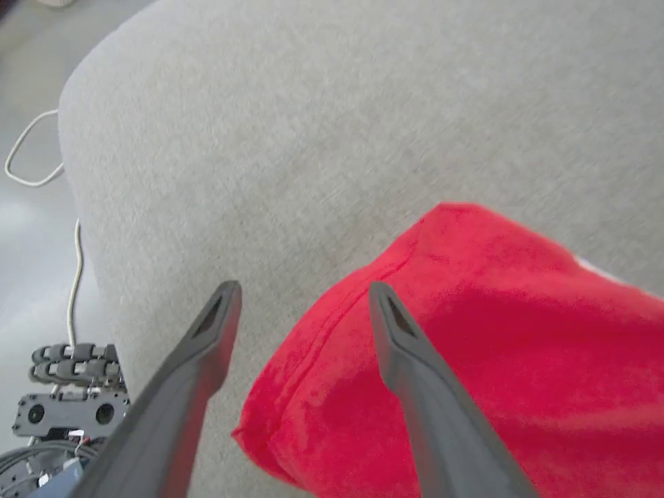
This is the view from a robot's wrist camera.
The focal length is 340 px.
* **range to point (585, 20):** 0.232 m.
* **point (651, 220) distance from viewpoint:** 0.153 m.
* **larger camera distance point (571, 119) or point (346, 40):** Point (346, 40).
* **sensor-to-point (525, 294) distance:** 0.135 m.
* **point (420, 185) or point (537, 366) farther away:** Point (420, 185).
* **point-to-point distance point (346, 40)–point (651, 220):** 0.234 m.
